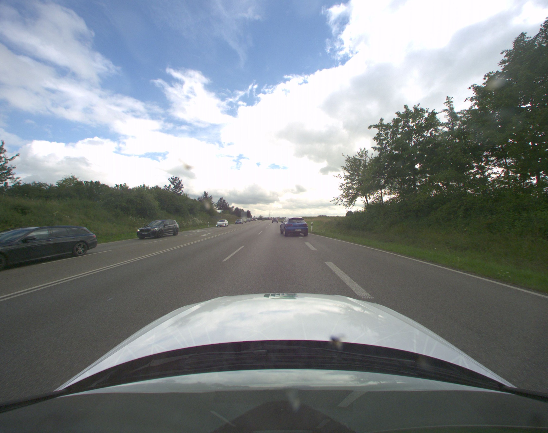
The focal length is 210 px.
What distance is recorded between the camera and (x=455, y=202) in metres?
12.4

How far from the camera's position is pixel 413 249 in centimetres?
931

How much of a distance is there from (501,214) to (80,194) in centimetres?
4058

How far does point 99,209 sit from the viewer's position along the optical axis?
23326 millimetres

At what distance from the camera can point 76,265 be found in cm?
747

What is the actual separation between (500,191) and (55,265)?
19979mm

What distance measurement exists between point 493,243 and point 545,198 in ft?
11.7

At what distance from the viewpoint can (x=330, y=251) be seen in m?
8.90

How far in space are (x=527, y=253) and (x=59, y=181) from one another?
137 ft

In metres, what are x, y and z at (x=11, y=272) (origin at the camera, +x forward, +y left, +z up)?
(6.86, 8.92, -1.88)

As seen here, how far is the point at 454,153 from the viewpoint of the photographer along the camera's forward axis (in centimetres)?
1211

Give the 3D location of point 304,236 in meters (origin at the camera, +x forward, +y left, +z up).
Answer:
(16.36, -2.16, -1.64)

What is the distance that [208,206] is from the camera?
62.6 meters

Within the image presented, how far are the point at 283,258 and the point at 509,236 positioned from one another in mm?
9414

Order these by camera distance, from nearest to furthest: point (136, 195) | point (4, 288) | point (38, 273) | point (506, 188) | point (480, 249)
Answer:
1. point (4, 288)
2. point (38, 273)
3. point (480, 249)
4. point (506, 188)
5. point (136, 195)

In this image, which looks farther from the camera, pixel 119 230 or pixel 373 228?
pixel 119 230

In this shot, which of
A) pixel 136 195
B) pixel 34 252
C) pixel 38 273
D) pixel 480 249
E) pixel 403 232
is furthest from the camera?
pixel 136 195

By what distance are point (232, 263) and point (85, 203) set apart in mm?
26132

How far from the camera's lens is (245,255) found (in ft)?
27.0

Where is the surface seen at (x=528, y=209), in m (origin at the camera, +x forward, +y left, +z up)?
(8.94, -10.95, 0.24)

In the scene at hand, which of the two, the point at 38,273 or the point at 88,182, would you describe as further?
the point at 88,182

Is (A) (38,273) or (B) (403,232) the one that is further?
(B) (403,232)

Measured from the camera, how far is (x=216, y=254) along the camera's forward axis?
881 centimetres
